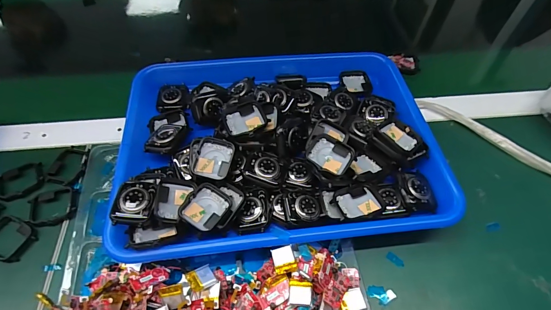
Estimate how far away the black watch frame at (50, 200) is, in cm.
32.0
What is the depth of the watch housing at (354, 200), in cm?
29.8
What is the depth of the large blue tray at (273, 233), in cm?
35.3
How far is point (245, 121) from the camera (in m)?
0.322
